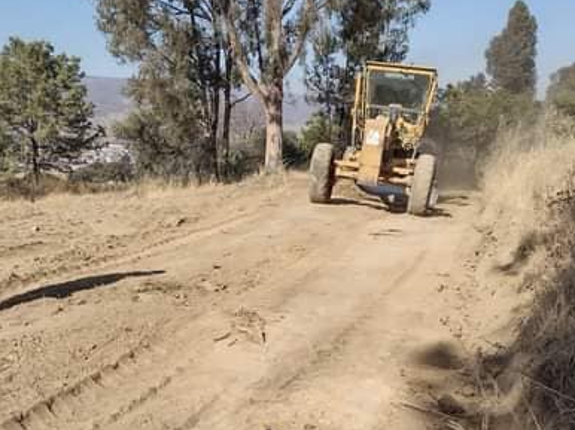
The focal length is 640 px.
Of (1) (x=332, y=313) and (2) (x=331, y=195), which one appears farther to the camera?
(2) (x=331, y=195)

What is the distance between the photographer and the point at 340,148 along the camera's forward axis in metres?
19.6

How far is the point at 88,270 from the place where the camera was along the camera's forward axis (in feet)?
20.1

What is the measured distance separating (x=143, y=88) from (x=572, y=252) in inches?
676

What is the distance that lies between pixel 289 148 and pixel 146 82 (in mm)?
9058

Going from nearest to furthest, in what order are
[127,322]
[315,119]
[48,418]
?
[48,418]
[127,322]
[315,119]

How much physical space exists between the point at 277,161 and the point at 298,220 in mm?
9824

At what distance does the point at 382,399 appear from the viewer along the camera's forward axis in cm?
356

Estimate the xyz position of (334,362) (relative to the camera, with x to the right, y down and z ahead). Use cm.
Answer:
(30, 96, 407)

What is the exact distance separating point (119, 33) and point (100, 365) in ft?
55.8

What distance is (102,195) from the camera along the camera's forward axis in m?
13.5

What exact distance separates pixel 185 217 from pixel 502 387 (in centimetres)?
670

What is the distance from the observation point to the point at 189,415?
3.28 metres

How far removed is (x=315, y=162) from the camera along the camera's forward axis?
11.5 meters

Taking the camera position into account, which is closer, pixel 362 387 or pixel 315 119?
pixel 362 387

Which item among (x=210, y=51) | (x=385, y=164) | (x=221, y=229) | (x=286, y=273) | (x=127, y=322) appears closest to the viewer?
(x=127, y=322)

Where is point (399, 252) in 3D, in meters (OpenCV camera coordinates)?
(1.33, 0.45, 7.62)

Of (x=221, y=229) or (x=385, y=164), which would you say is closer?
(x=221, y=229)

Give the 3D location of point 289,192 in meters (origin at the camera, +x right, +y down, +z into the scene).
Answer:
(0.04, -0.45, 13.59)

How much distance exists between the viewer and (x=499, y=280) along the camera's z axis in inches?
234

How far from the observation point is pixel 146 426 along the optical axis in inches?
124

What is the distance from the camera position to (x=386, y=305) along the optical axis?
5.35m

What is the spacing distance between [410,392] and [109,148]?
32.7 m
